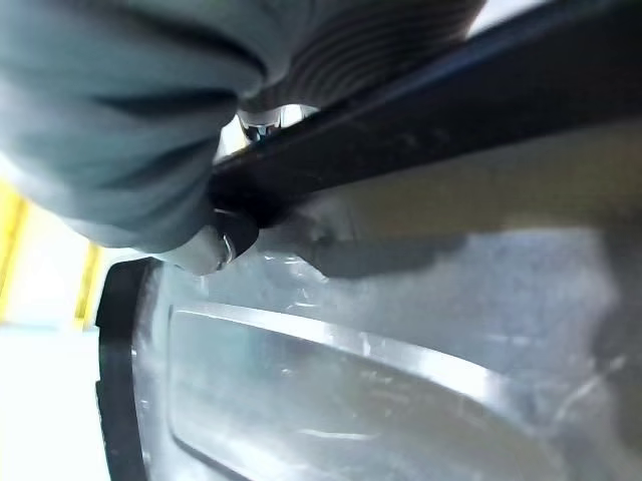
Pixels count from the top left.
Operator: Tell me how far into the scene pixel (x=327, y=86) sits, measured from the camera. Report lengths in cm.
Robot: approx. 7.8 cm
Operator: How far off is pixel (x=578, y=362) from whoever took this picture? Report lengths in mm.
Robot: approx. 70 mm
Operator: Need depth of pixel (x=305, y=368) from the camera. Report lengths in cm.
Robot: approx. 11.6 cm
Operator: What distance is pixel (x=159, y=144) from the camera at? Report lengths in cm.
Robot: approx. 5.4 cm
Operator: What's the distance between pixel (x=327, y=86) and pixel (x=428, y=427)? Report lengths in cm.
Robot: approx. 9.5 cm
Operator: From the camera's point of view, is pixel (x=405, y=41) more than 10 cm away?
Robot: no
